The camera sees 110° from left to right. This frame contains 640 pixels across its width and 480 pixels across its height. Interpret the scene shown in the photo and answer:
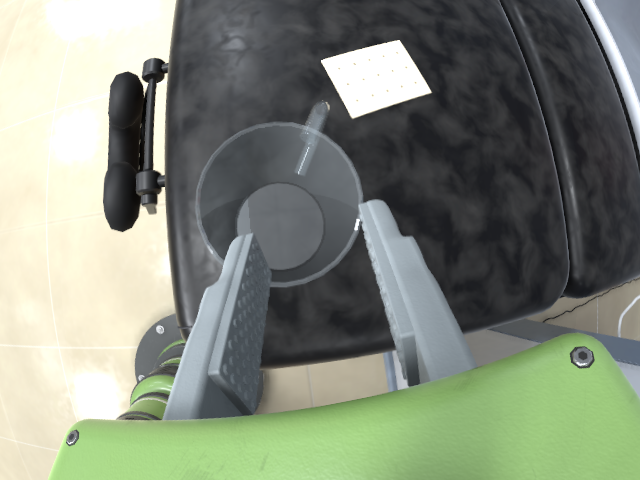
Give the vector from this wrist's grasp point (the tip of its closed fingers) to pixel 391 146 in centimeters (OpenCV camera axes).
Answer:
(8.9, -10.6, 23.3)

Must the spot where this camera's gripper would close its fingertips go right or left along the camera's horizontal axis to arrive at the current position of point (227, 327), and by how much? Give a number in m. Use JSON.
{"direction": "left", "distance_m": 0.022}

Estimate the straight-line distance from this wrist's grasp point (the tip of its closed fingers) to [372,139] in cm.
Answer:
26.6

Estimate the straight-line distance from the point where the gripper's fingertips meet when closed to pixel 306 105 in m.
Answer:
0.27

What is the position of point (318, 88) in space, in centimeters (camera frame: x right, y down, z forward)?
(-0.2, -18.4, 37.4)

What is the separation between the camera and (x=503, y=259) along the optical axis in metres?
0.39

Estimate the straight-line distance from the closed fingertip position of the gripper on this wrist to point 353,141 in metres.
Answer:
0.26

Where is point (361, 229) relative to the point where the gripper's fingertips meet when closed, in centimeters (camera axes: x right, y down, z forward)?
(5.0, -0.6, 22.2)

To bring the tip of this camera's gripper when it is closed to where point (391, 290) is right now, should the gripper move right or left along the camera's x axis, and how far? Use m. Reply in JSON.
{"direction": "right", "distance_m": 0.022}

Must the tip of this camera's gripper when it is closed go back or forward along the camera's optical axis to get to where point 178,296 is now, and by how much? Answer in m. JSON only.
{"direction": "forward", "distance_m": 0.207}

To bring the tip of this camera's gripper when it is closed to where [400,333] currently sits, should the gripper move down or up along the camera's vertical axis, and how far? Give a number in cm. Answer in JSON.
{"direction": "down", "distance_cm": 2.6}

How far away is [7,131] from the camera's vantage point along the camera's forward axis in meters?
0.90

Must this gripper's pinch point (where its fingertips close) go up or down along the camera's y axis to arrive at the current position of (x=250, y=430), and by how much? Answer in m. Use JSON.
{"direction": "down", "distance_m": 0.035}

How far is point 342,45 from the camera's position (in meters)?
0.38

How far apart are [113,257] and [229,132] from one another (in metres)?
0.84

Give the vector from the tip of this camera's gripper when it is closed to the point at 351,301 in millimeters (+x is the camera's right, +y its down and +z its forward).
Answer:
(38, 73, 216)

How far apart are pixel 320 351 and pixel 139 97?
512 millimetres

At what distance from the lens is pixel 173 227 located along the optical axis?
1.168 ft

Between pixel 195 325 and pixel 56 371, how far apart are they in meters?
1.30

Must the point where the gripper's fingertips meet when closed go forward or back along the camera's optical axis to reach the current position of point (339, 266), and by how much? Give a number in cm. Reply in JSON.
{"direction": "forward", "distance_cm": 21.6}
